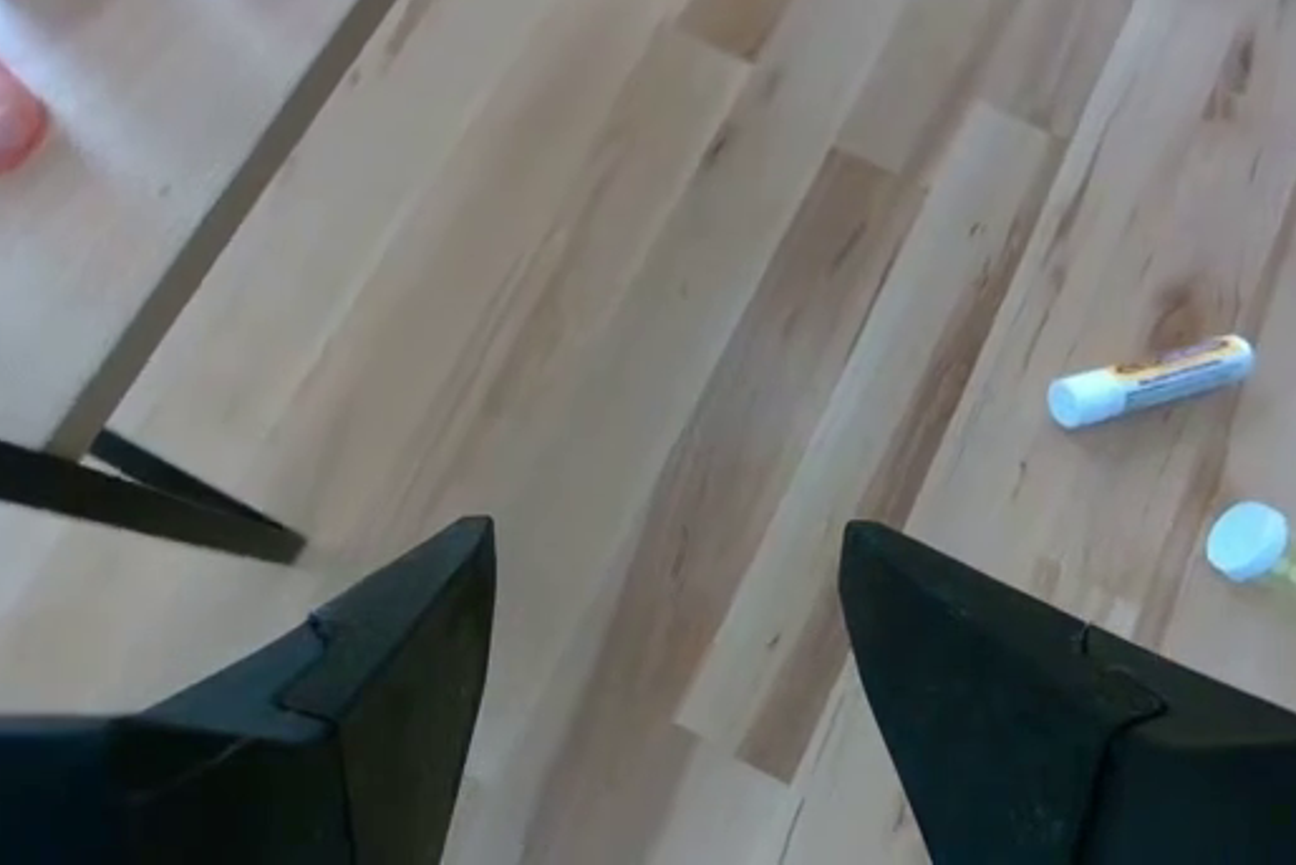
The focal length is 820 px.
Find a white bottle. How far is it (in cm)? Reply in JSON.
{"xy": [1118, 389], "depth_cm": 29.1}
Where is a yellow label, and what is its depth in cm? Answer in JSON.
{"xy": [1214, 349], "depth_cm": 29.6}
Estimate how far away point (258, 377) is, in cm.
30.5
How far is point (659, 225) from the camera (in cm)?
32.2
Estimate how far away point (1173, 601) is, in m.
0.289
